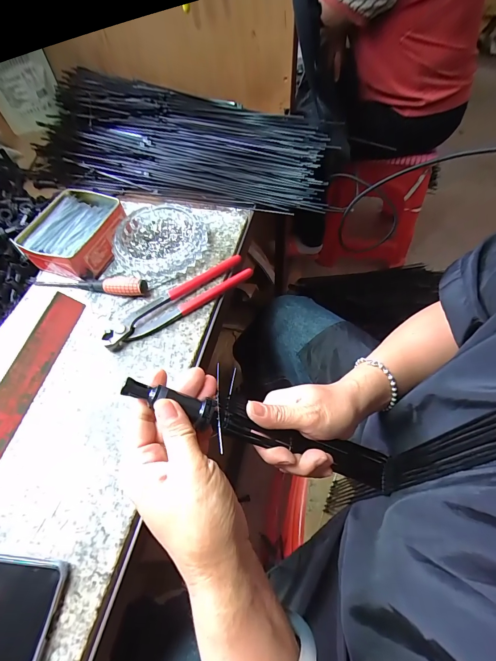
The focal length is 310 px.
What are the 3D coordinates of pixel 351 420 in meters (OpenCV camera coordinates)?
(0.089, 0.077, 0.266)

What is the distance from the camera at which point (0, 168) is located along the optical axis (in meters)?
0.627

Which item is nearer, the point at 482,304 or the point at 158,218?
the point at 482,304

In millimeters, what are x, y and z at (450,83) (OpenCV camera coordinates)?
(591, -720, 905)

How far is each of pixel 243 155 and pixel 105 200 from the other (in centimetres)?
24.7

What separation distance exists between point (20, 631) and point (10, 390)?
20.6 cm

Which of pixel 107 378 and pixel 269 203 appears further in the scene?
pixel 269 203

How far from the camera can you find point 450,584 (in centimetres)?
17.3

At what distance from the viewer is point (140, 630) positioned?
1.083 feet

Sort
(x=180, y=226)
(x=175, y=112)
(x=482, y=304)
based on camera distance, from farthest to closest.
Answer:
1. (x=175, y=112)
2. (x=180, y=226)
3. (x=482, y=304)

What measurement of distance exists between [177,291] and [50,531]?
27.0cm

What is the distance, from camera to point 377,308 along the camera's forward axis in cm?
124.7

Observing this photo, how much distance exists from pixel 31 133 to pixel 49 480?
76.0 centimetres

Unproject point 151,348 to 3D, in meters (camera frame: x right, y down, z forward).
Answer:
(-0.113, 0.021, 0.364)

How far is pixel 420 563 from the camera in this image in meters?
0.194

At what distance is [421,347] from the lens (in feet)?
1.034

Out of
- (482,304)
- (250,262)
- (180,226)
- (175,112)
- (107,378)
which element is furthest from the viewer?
(250,262)

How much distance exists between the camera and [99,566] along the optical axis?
25.8 cm

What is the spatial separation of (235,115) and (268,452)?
617 millimetres

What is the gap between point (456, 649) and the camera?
15.1cm

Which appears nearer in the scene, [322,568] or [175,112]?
[322,568]

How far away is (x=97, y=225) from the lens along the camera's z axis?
0.436 meters

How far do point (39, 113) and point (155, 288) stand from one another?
2.029 ft
